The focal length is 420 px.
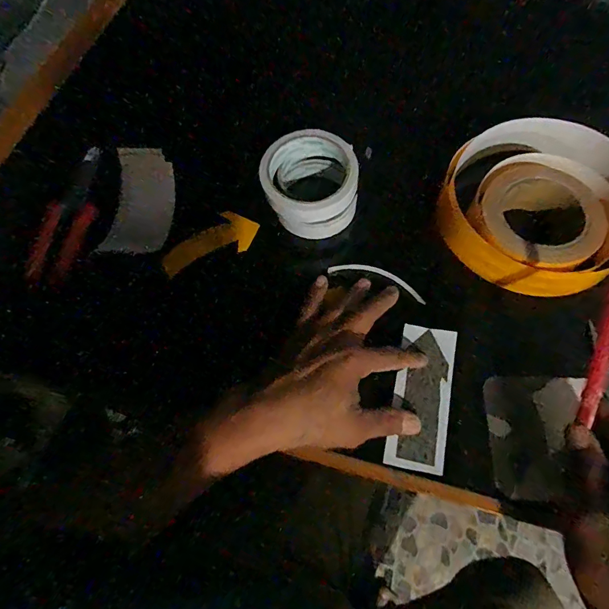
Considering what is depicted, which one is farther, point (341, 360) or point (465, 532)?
point (465, 532)

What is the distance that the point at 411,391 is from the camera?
38.6cm

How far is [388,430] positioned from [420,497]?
2.677 ft

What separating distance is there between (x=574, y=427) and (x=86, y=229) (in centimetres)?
50.3

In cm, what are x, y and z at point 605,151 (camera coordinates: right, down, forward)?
(29.8, -15.1, 39.3)

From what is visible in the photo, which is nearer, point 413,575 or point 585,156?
point 585,156

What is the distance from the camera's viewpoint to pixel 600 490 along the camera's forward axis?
273mm

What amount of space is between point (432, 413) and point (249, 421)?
16.5 cm

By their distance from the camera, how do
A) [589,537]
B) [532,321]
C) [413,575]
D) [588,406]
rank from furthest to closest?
[413,575], [532,321], [588,406], [589,537]

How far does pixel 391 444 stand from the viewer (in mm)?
368

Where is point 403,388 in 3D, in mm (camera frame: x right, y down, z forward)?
(91, 77, 387)

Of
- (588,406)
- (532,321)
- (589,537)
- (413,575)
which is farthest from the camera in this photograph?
(413,575)

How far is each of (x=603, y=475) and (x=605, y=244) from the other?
21.2 centimetres

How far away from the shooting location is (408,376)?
39.0 centimetres

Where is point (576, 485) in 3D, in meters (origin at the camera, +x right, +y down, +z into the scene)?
(0.185, 0.122, 0.284)

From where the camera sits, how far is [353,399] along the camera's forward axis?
342 millimetres

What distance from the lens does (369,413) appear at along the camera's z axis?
0.358 metres

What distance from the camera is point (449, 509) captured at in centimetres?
102.7

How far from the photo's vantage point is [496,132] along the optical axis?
1.410ft

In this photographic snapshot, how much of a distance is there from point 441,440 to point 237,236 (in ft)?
0.921

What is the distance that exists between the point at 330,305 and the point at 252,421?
13.1cm

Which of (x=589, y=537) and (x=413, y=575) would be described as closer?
(x=589, y=537)

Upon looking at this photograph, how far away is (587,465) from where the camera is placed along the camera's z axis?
284 millimetres
